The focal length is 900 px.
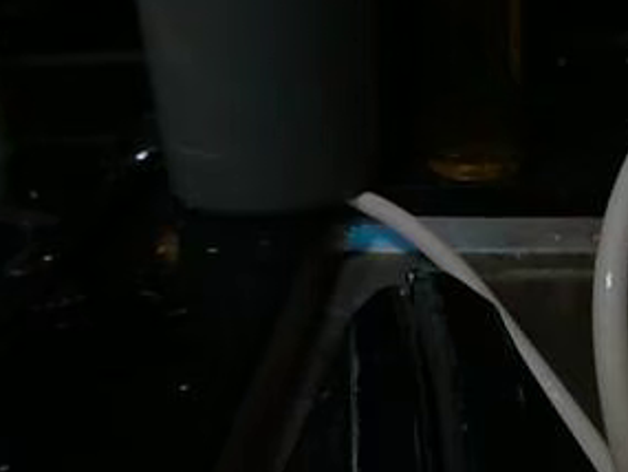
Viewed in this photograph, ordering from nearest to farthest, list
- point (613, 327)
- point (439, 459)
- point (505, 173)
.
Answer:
point (439, 459)
point (613, 327)
point (505, 173)

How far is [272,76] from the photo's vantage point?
40.9cm

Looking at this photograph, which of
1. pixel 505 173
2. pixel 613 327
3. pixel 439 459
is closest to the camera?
pixel 439 459

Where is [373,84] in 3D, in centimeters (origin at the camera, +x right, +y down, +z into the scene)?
(2.9, -7.6, 44.2)

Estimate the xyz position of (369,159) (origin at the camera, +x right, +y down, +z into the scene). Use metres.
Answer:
(0.028, -0.039, 0.454)

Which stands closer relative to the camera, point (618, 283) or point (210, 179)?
point (618, 283)

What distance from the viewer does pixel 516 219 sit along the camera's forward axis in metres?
0.450

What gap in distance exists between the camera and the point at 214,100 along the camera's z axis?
417 millimetres

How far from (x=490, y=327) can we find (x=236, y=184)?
0.347m

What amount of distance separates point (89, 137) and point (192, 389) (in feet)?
0.981

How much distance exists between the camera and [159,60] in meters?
0.428

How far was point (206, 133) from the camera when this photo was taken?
42.8cm

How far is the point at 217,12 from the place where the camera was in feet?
1.304

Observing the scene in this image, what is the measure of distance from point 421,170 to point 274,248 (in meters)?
0.110

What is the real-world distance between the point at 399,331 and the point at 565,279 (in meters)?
0.363

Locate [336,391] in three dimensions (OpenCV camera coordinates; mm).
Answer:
(2, 15, 87)

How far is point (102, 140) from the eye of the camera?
22.07 inches

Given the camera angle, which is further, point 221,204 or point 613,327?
point 221,204

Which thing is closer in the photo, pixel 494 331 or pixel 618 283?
pixel 494 331

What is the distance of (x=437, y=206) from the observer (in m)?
0.460

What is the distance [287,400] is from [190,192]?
146 mm

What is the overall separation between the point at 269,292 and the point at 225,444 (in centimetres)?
9.5

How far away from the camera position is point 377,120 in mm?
459
